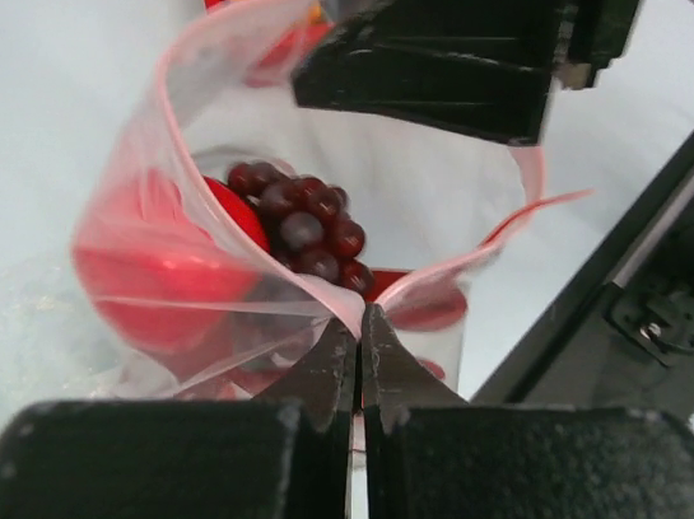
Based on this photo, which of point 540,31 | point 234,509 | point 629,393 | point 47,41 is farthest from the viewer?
point 47,41

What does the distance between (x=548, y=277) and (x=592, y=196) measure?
94 mm

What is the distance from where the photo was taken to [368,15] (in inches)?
6.61

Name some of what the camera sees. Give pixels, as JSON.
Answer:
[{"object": "pale pink zipper", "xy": [166, 88]}]

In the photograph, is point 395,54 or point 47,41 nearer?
point 395,54

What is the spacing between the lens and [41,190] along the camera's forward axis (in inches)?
17.12

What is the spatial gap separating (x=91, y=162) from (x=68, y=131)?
38 mm

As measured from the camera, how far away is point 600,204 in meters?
0.454

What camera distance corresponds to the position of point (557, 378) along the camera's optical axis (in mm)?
412

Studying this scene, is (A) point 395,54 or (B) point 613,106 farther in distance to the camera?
(B) point 613,106

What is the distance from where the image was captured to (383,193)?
44.8cm

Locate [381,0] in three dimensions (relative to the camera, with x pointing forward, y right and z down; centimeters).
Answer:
(16.4, 1.2, -8.7)

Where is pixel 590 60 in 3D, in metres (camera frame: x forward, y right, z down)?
(0.151, 0.076, -0.062)

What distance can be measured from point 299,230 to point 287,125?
0.264 meters

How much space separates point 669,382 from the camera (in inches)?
16.40

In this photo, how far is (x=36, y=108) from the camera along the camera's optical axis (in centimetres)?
45.4

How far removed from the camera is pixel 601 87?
0.486 m

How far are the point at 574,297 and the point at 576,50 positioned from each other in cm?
32.3
